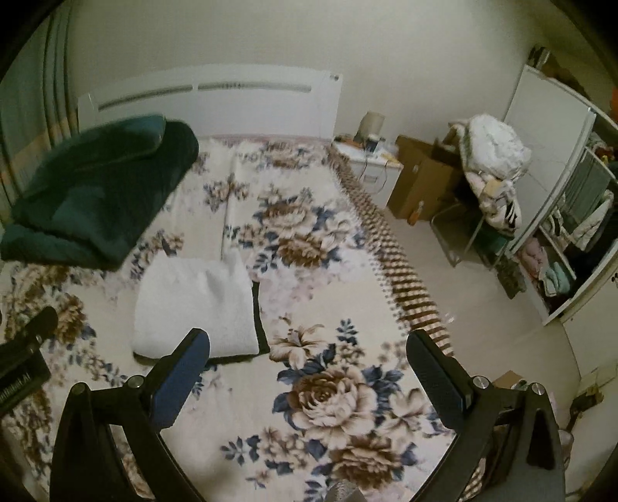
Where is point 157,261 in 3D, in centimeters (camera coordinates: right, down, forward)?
(-34.2, 0.0, 47.4)

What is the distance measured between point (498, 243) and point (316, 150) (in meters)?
1.78

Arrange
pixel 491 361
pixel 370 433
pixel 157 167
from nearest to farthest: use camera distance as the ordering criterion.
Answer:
pixel 370 433
pixel 157 167
pixel 491 361

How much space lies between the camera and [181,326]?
399mm

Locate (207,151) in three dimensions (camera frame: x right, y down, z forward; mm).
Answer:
(-508, -577, 1075)

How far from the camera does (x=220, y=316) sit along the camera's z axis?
16.84 inches

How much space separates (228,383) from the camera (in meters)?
0.43

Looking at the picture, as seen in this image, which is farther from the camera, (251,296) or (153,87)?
(153,87)

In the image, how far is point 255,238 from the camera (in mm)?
709

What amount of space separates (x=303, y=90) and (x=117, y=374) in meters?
1.61

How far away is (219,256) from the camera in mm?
646

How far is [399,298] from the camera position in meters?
0.64

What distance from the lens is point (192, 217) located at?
0.73 m

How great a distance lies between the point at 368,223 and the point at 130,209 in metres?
0.81

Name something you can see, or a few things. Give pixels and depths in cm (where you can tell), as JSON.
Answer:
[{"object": "white garment", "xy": [197, 305], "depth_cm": 43.1}, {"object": "nightstand", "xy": [371, 162], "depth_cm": 137.0}, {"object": "open wardrobe", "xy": [568, 232]}, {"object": "bedspread", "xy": [328, 386], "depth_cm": 45.7}, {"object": "cardboard box", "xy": [421, 182], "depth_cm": 150.8}]

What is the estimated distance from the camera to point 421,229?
5.819 feet

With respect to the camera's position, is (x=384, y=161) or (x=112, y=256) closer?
(x=112, y=256)

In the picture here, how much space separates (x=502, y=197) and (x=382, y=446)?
59.94 inches
